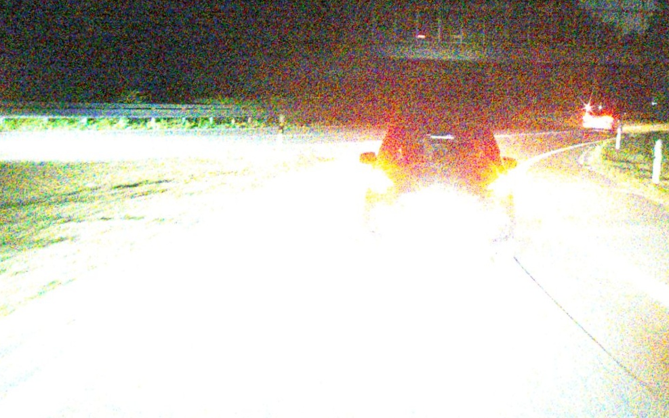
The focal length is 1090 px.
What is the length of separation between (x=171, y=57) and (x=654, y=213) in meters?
56.3

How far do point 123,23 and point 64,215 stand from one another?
55229 millimetres

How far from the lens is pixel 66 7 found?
60.2 m

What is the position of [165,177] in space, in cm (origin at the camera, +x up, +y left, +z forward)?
(62, 339, 2234)

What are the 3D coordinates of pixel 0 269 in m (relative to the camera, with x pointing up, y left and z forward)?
(-0.49, 2.88, 9.75)

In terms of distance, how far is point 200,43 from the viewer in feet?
232

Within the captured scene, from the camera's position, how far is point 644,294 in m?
10.1

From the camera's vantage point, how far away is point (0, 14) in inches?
2176

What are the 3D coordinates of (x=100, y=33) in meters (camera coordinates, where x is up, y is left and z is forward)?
(9.49, 13.17, 62.43)

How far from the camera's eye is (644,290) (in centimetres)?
1028

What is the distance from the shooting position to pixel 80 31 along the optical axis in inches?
2409

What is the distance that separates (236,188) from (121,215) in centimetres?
450

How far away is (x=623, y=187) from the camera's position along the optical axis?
2629 centimetres

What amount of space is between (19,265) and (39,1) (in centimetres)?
5507

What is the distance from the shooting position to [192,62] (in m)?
79.9

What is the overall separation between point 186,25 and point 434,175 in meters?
66.8

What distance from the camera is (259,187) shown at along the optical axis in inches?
748

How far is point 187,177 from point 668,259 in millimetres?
11408
